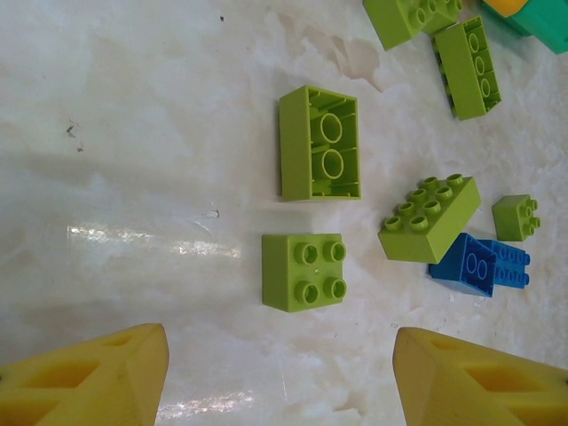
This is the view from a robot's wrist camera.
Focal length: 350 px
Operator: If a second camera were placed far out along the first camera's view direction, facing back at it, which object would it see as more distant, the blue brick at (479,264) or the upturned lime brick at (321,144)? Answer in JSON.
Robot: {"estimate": "the upturned lime brick"}
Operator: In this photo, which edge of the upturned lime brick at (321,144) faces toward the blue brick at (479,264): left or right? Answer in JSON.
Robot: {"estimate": "right"}
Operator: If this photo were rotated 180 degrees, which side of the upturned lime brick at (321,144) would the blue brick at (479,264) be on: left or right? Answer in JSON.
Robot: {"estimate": "left"}
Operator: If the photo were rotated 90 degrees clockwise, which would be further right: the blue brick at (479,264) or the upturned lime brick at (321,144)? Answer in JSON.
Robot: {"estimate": "the upturned lime brick"}
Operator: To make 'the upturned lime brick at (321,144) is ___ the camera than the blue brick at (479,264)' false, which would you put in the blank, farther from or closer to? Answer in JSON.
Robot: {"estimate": "farther from"}
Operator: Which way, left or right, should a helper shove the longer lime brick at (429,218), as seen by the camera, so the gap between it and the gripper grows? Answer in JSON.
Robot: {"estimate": "right"}
